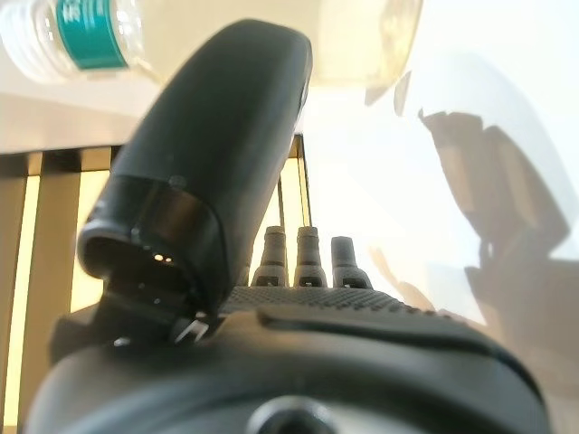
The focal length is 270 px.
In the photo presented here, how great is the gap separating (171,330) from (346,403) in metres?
0.035

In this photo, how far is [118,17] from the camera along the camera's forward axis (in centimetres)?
12.9

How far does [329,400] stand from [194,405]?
2.2cm

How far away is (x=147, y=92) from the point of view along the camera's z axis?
0.472m

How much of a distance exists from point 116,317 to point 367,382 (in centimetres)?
5.0

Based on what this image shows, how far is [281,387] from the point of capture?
4.6cm

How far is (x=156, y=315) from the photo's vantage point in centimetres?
5.6

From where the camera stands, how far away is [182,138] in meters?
0.057

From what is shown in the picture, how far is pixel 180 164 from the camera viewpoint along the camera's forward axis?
5.5cm

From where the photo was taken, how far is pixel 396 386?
48mm

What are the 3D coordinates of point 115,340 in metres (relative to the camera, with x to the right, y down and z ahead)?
(-0.030, 0.025, 0.054)

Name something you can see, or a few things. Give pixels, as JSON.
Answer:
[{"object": "bottle", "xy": [81, 35]}]

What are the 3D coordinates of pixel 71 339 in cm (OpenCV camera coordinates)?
(-4.0, 2.5, 5.5)

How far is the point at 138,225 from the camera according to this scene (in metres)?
0.050

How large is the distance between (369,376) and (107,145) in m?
0.707
